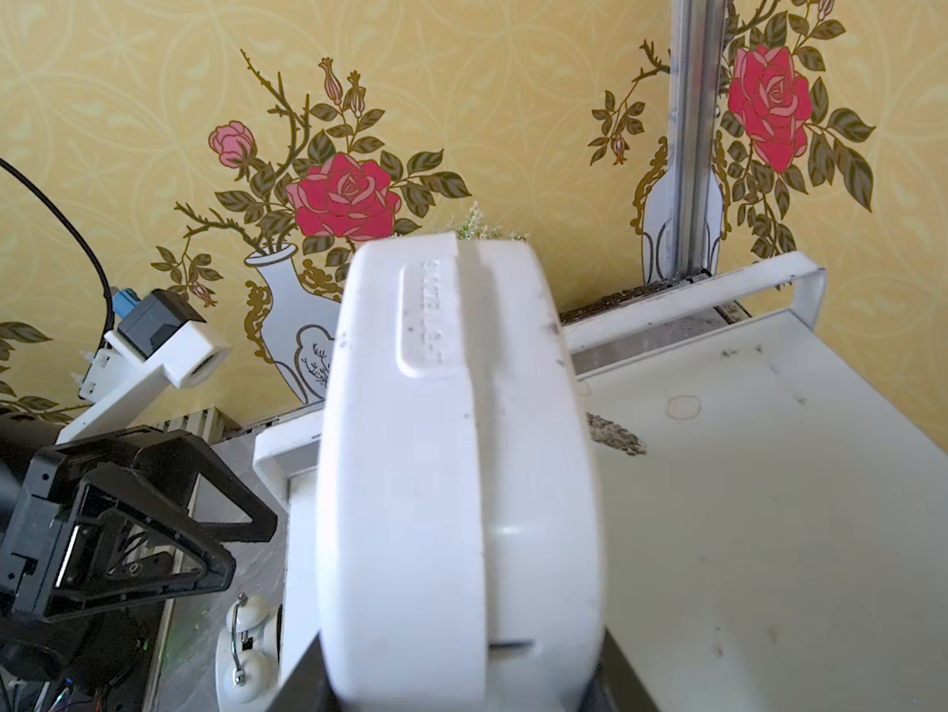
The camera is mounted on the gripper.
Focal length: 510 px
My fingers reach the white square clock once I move 0.0 centimetres right, 4.1 centimetres up and 1.1 centimetres back.
